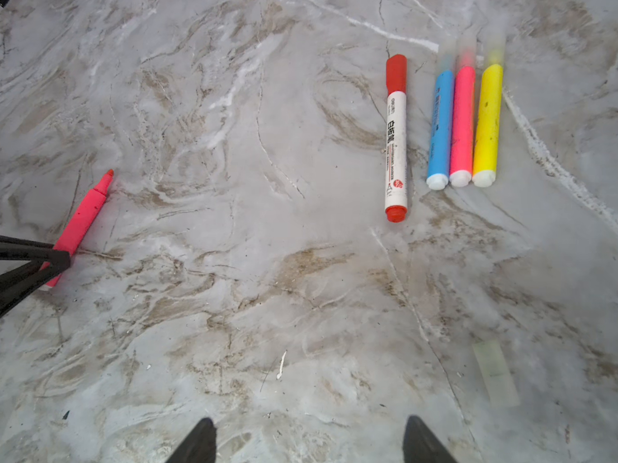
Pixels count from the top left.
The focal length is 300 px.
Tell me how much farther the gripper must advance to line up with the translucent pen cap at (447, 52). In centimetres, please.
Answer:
Around 25.9 cm to go.
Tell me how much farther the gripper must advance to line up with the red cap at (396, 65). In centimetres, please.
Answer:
Around 24.5 cm to go.
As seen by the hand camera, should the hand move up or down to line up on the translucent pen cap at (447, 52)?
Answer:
Direction: up.
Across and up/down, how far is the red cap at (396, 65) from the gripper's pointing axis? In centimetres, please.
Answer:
Shift 7.9 cm right and 11.0 cm up.
